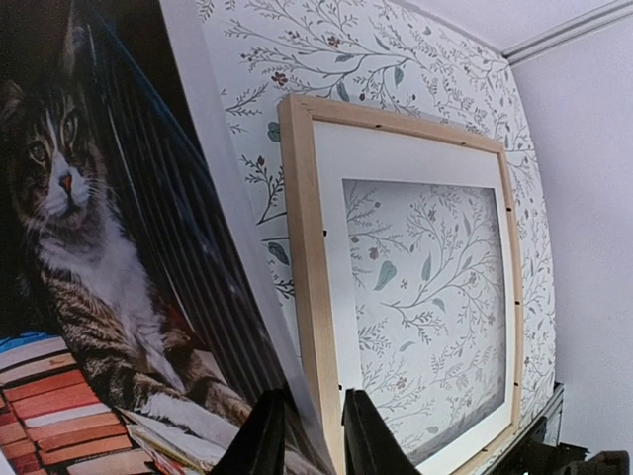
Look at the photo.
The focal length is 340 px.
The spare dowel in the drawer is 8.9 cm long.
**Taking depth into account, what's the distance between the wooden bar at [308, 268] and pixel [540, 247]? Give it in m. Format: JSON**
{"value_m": 0.486}

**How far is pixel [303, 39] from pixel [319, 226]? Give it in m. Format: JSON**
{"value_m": 0.191}

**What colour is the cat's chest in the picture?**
White

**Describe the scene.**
A light wooden frame with a white inner border lies on a surface patterned with leafy branches and flowers. To the left is a large print of a tabby and white cat beside some books. Dark gripper fingers reach in from the bottom edge.

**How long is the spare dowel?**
8.9 cm

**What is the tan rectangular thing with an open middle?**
It is a wooden picture frame.

